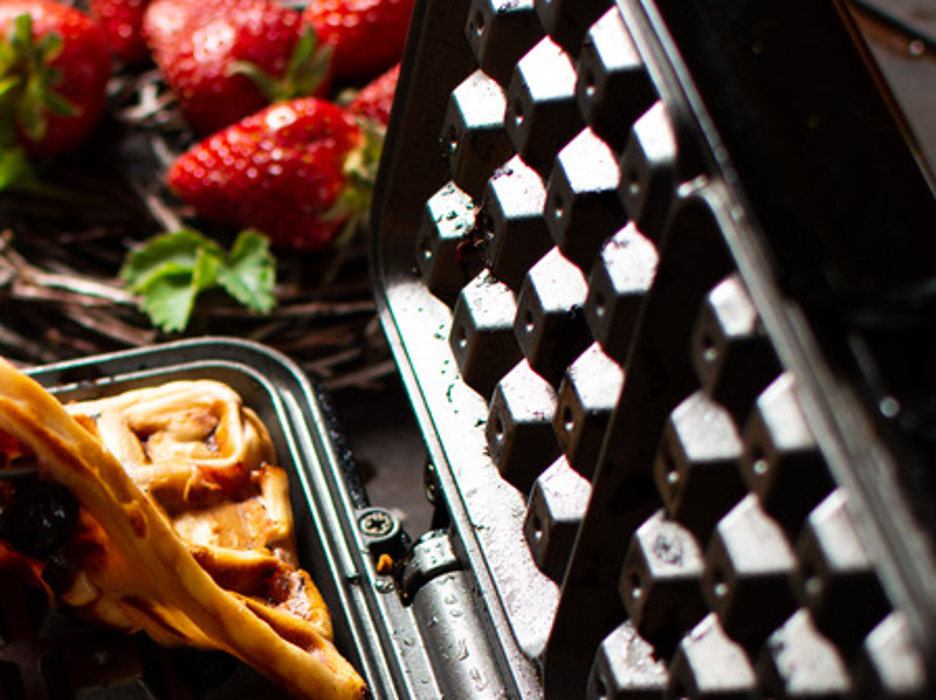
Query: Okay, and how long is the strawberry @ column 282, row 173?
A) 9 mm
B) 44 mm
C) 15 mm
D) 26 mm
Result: B) 44 mm
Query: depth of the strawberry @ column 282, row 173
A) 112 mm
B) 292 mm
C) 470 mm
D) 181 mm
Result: C) 470 mm
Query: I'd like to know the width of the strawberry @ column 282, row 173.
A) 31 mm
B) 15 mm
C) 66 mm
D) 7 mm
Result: A) 31 mm
